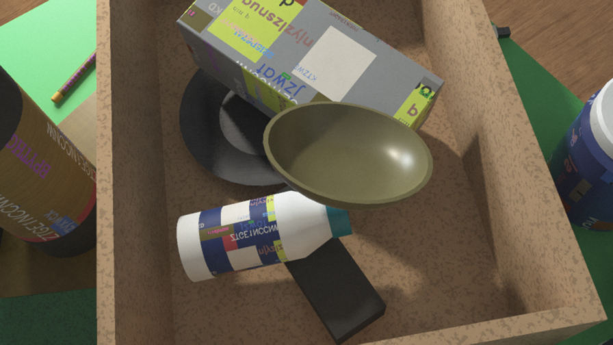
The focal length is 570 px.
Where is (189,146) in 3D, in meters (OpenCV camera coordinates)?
(-0.095, -0.021, 0.463)

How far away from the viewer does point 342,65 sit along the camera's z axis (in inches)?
15.68

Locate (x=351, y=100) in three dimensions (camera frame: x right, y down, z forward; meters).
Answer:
(0.031, -0.049, 0.390)

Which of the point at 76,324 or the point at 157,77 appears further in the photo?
the point at 157,77

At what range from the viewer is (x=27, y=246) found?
454 mm

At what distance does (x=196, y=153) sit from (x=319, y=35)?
0.140 m

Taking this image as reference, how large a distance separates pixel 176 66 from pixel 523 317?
36.5 cm

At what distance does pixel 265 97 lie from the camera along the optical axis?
42.2 centimetres

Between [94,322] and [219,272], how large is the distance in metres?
0.094

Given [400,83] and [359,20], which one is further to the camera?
[359,20]

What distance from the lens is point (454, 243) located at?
0.428 meters

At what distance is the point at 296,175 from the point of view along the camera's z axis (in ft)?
1.128

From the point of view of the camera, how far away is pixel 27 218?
0.374m

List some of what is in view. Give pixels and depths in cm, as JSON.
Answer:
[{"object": "bowl", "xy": [347, 155], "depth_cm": 36.9}, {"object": "box", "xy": [304, 58], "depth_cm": 40.0}, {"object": "bottle", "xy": [256, 234], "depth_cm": 36.5}, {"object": "pen", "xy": [74, 77], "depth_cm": 51.6}]

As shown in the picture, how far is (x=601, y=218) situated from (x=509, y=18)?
1.101 meters

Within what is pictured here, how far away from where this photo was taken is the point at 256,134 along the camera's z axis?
0.476 m

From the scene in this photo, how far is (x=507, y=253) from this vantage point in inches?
15.28

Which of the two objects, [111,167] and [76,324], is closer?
[111,167]
